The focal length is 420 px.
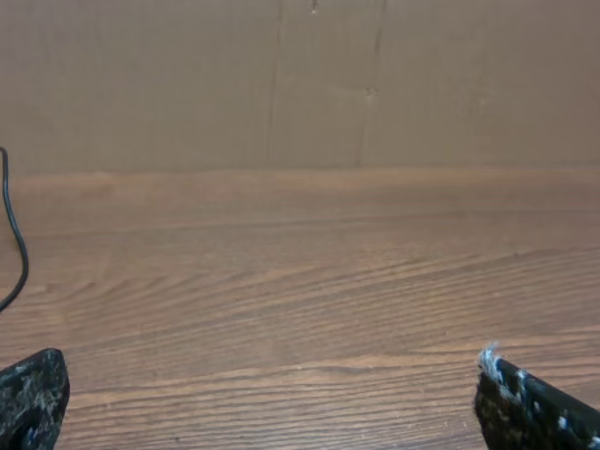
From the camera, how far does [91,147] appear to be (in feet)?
1.84

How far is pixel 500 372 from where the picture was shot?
0.09 meters

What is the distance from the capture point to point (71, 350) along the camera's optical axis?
30.1cm

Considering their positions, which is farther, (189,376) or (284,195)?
(284,195)

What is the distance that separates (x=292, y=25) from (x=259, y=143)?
16.5cm

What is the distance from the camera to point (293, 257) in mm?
439

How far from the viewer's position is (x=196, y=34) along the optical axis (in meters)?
0.53

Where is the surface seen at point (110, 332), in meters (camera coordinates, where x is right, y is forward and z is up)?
(-0.149, 0.322, -0.084)

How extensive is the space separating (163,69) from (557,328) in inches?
20.73

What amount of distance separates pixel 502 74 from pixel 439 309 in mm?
464

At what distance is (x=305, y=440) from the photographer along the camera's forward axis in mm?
264

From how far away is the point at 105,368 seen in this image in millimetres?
291

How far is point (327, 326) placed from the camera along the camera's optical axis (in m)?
0.35

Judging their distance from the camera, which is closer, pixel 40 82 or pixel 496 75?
pixel 40 82

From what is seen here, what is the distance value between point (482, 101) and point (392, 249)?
36.6 cm

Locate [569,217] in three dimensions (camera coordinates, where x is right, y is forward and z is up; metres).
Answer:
(0.368, 0.592, 0.011)

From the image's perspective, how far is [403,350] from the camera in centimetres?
34.0

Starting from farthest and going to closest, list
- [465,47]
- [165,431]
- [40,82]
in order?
[465,47] > [40,82] > [165,431]

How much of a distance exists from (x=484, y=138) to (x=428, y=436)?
574mm

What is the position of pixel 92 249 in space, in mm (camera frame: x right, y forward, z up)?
(-210, 414, -25)

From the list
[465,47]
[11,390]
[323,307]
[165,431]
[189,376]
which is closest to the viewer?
[11,390]

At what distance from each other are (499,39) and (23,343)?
713 mm
